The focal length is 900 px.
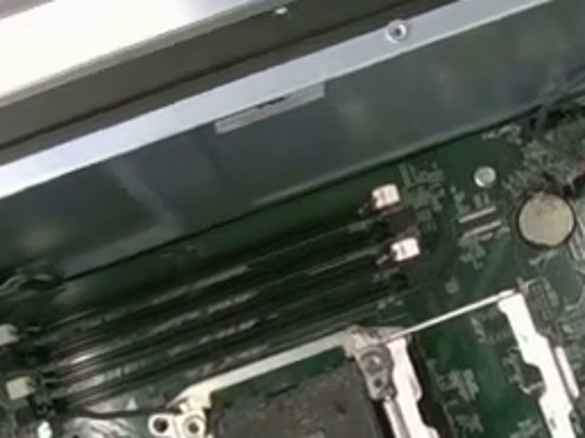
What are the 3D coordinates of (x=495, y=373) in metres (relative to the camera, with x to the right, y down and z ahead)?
(0.075, 0.057, 0.328)

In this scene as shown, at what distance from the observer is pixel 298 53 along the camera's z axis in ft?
0.65

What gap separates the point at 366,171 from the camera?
1.117 ft

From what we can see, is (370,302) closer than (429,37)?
No

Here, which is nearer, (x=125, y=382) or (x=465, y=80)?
(x=465, y=80)

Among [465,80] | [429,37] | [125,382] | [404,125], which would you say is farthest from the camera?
[125,382]

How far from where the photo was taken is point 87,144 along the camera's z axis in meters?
0.20

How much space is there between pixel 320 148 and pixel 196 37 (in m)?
0.10

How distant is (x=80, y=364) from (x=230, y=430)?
0.06 meters

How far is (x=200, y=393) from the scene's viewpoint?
330mm

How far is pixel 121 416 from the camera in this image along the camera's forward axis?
33.1 centimetres

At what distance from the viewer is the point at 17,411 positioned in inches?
12.40

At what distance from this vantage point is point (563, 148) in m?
0.34

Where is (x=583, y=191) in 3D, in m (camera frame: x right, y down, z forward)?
(0.110, -0.010, 0.339)

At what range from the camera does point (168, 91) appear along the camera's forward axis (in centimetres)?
19.6

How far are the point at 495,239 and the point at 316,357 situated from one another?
8.0cm

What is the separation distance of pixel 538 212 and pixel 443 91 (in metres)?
0.08

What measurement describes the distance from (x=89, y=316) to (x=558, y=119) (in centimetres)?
19.1

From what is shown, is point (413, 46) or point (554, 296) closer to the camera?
point (413, 46)

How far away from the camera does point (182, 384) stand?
33.2 cm

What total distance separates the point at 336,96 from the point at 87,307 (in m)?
0.14

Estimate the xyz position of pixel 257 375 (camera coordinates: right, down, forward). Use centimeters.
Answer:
(-1.3, 5.8, 33.1)

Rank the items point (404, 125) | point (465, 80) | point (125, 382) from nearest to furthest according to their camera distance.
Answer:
point (465, 80)
point (404, 125)
point (125, 382)
